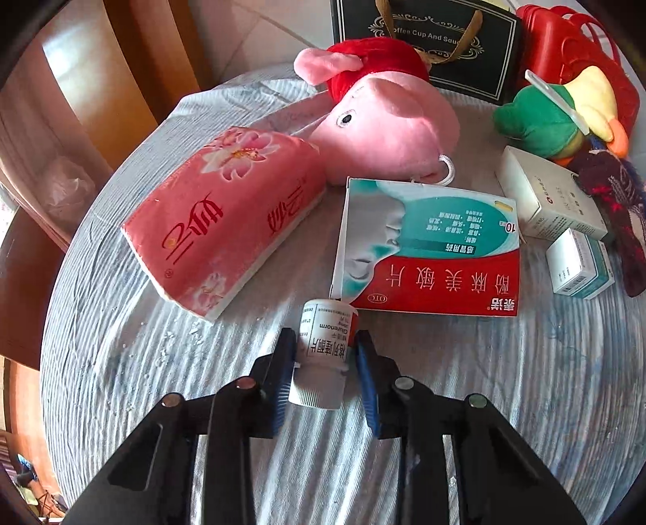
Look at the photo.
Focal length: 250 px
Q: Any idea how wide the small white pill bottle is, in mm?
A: 23mm
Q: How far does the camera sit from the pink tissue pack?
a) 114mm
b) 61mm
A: a) 114mm
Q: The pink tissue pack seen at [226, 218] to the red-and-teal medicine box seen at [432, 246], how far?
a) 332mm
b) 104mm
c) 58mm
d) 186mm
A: b) 104mm
